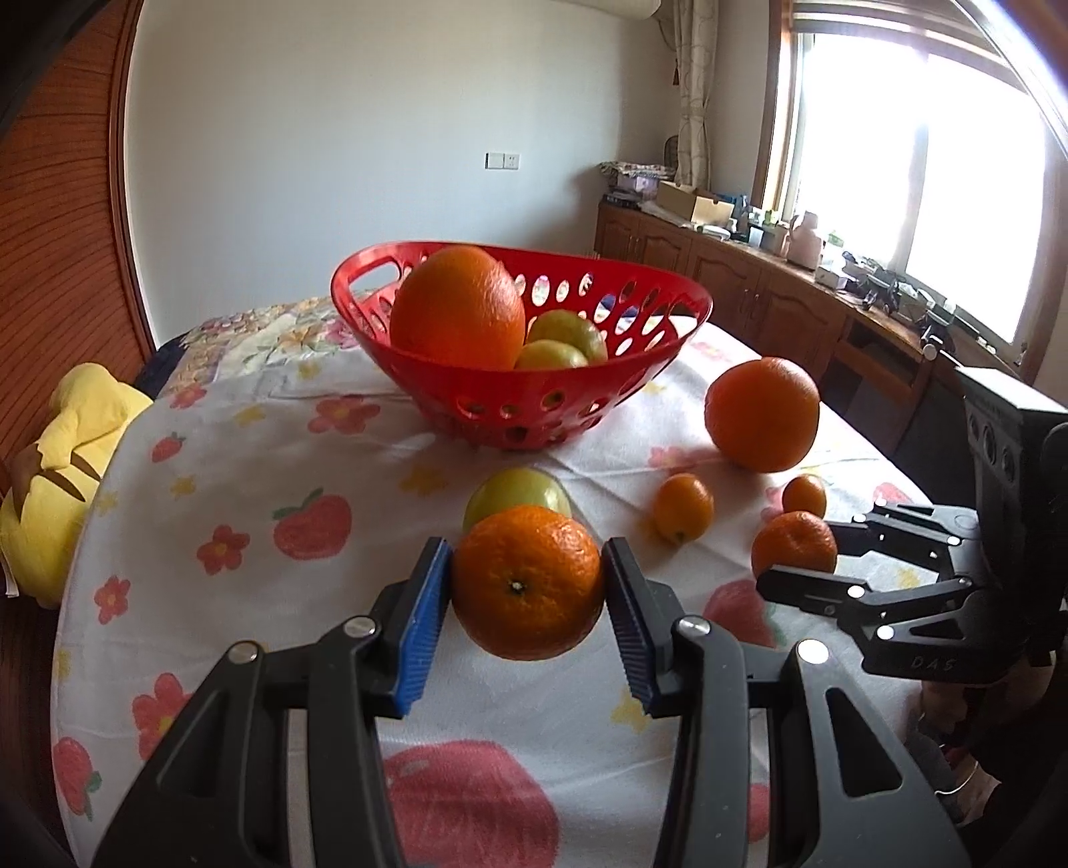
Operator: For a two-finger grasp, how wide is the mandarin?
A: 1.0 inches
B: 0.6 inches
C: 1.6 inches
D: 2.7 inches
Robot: C
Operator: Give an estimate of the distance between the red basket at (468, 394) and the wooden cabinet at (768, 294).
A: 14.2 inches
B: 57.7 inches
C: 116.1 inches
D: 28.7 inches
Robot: B
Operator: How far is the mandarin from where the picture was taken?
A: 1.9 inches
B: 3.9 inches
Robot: B
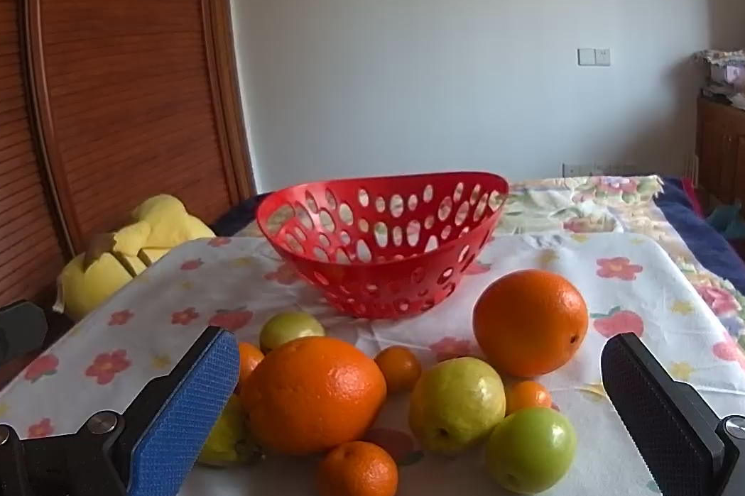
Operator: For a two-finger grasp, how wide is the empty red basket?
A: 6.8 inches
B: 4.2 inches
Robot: A
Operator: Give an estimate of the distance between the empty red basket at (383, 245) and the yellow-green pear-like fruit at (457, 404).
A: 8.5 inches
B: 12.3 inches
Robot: B
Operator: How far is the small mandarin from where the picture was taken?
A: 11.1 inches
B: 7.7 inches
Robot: B
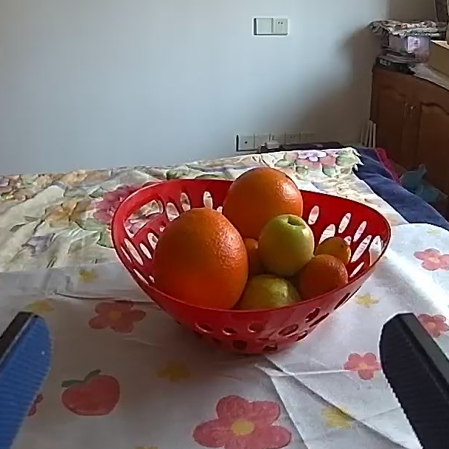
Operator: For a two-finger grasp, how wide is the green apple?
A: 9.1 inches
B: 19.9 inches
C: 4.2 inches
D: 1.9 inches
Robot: D
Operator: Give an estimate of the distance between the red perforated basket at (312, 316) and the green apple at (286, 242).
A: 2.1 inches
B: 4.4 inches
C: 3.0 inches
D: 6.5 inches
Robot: C
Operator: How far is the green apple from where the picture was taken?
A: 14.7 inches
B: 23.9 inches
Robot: A
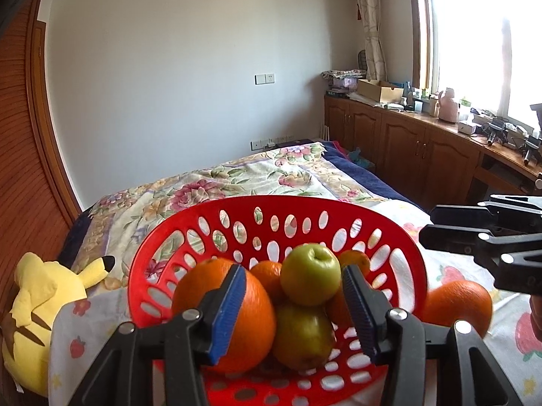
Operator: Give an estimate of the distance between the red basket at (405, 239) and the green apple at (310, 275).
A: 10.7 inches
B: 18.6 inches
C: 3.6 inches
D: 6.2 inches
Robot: C
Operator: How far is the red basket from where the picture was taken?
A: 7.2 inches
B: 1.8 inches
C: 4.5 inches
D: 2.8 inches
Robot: A
